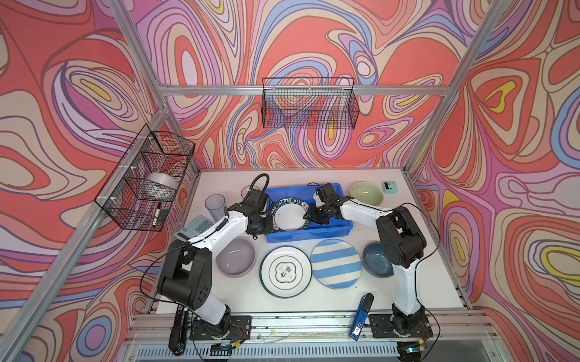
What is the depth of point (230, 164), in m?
1.252
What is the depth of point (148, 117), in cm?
86.9
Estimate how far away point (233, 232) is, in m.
0.584
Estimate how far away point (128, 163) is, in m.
0.726
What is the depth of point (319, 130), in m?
1.116
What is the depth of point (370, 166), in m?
1.292
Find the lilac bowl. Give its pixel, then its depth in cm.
(238, 259), 86.9 cm
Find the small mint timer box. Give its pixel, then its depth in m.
(390, 187), 1.135 m
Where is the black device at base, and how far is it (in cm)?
(177, 342), 66.9 cm
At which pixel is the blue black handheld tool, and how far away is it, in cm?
(355, 331), 71.1 cm
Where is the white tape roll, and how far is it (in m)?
(157, 185), 0.707 m
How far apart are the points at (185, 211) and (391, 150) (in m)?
1.125
